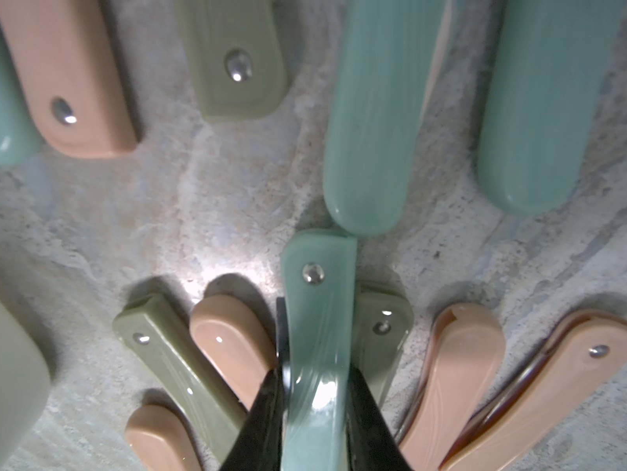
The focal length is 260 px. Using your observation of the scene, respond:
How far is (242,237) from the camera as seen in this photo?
8.3cm

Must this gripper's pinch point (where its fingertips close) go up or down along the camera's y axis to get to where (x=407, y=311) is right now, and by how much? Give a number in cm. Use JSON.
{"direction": "up", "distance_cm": 2.7}

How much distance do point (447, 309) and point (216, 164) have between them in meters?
0.09

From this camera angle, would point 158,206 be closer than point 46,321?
Yes

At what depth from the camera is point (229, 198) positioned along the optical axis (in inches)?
3.03

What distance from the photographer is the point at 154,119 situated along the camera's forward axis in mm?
67

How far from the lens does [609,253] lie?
0.09m

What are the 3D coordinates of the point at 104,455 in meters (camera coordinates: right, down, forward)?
(-0.112, 0.110, 0.140)

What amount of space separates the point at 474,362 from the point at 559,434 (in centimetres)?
8.9

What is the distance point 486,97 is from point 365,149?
0.108 feet

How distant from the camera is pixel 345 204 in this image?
68 millimetres

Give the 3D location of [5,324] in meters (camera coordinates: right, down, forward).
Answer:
(-0.110, 0.029, 0.092)

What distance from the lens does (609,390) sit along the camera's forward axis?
0.12 meters

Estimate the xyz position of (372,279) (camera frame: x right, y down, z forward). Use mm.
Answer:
(20, 14, 89)

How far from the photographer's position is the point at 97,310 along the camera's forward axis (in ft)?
0.32

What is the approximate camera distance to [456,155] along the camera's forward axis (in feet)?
0.23

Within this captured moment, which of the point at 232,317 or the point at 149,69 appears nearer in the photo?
the point at 149,69

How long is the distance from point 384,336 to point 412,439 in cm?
5.9

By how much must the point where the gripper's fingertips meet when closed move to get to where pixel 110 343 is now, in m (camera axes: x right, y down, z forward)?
(-0.079, -0.010, 0.008)

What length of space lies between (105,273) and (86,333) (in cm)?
3.2

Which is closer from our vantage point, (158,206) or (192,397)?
(158,206)

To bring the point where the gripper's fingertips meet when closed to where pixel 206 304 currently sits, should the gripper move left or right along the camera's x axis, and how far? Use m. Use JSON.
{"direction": "left", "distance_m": 0.034}

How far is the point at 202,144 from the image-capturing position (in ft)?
0.23

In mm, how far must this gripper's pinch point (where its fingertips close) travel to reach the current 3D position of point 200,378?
41
